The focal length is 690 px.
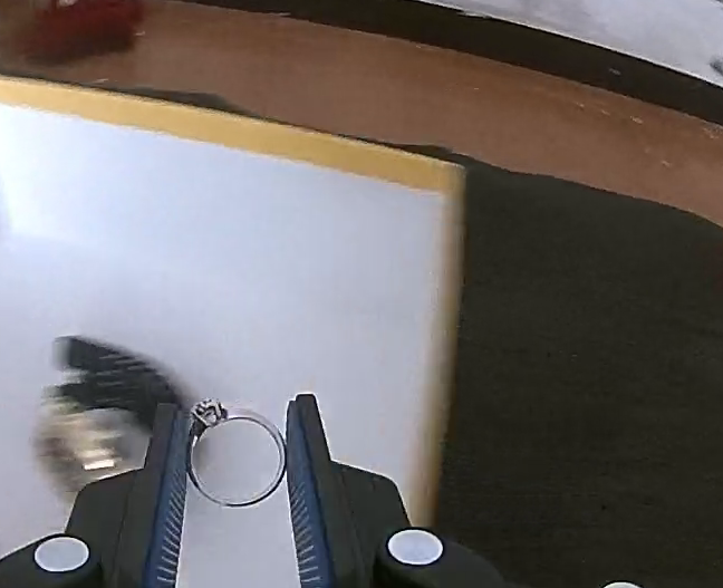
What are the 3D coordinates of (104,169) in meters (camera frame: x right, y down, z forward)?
(-0.128, -0.063, 0.323)

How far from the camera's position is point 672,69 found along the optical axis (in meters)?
1.532

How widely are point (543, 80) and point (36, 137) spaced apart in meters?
1.471

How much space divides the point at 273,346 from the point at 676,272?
293mm

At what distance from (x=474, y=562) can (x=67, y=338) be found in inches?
10.45

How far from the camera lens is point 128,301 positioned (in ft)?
1.143

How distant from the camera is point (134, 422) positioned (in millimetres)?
265

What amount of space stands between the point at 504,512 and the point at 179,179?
0.737 ft

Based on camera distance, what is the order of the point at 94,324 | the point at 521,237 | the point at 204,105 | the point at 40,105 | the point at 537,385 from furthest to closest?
the point at 204,105, the point at 521,237, the point at 537,385, the point at 94,324, the point at 40,105

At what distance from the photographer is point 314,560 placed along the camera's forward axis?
87 mm

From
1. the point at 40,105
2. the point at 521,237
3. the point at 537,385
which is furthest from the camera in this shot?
the point at 521,237

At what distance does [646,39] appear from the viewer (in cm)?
150.1

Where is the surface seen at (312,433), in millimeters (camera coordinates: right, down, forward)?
(-8, 23, 113)

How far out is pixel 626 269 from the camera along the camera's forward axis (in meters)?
0.444

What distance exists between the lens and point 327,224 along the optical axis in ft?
1.074

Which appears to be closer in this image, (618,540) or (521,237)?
(618,540)

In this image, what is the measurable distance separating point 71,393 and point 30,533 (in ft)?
0.216

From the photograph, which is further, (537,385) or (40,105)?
(537,385)

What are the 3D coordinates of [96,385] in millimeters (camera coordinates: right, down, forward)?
(-111, 40, 274)

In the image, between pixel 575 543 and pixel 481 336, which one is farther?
pixel 481 336

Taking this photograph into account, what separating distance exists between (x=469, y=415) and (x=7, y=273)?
261 mm

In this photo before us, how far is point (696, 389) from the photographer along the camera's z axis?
381mm

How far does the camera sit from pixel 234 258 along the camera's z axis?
13.94 inches
